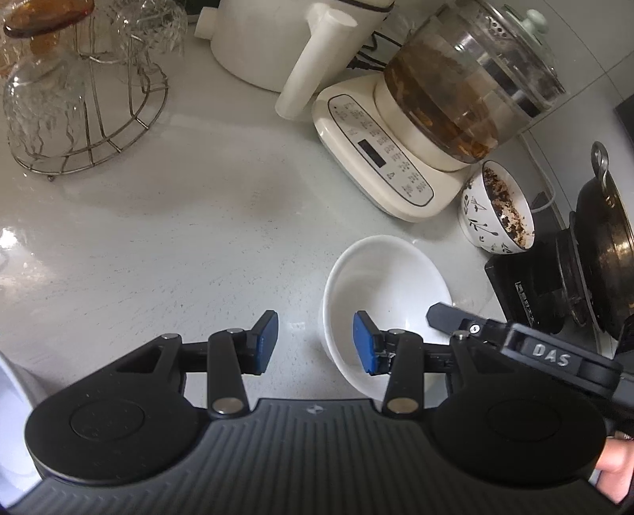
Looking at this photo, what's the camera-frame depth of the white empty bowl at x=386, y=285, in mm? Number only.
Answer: 240
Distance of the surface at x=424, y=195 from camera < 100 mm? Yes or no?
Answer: no
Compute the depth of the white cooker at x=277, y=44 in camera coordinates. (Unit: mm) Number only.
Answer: 222
